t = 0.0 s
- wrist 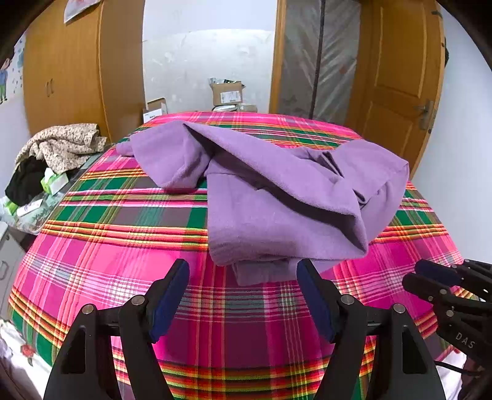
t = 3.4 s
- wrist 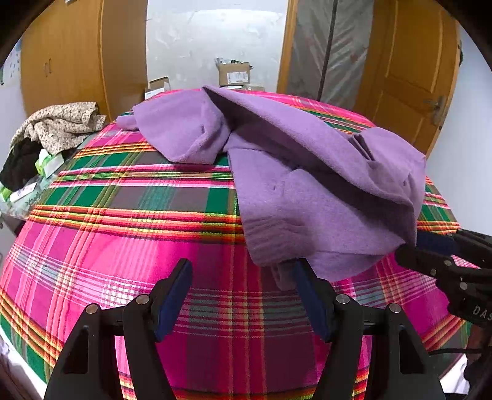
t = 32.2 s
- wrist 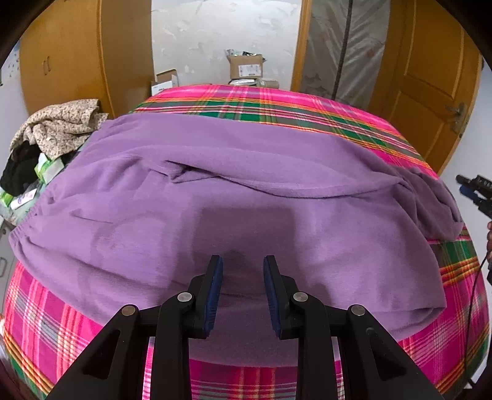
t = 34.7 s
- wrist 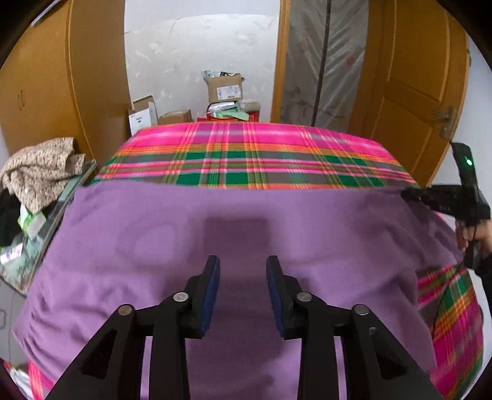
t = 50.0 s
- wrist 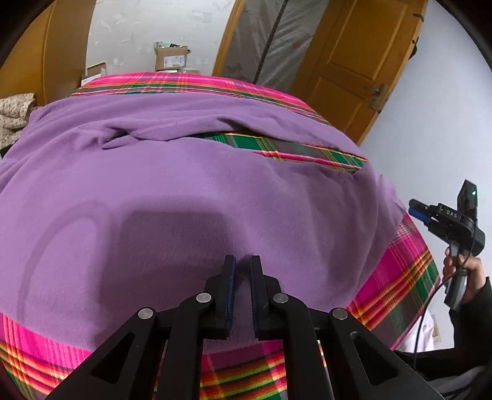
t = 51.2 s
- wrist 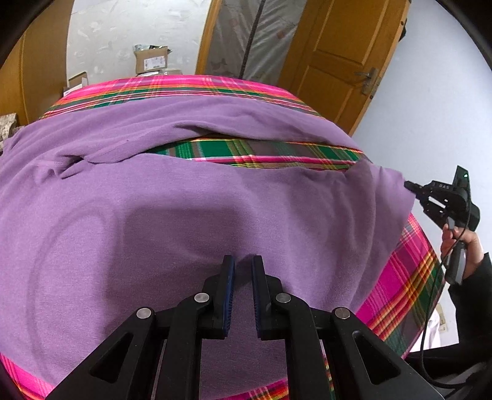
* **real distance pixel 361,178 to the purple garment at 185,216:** 0.222 m
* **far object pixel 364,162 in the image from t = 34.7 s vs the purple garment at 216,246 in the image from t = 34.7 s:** pixel 364,162 in the image from t = 34.7 s
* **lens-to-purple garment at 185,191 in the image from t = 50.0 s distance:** 0.148 m
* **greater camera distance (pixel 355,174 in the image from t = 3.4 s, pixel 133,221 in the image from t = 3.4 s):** pixel 133,221 in the image from t = 3.4 s
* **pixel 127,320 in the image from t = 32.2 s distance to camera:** 0.057 m
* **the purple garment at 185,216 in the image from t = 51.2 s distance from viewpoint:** 0.139 m
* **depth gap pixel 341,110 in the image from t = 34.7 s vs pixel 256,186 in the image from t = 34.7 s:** 1.096 m
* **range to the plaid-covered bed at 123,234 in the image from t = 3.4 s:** 0.143 m
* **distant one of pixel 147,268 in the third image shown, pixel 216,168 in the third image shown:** pixel 216,168 in the third image shown
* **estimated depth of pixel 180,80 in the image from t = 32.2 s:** 1.019 m
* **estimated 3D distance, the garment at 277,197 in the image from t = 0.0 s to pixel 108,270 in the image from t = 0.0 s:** 0.201 m
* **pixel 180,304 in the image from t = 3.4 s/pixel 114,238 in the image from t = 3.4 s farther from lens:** pixel 114,238 in the image from t = 3.4 s
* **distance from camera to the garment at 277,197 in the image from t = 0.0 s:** 0.203 m
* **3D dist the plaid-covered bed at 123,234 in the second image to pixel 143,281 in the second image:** 0.052 m
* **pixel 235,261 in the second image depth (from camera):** 0.138 m
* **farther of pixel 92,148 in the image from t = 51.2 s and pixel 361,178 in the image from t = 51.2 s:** pixel 361,178 in the image from t = 51.2 s
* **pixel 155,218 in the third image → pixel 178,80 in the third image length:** 1.318 m
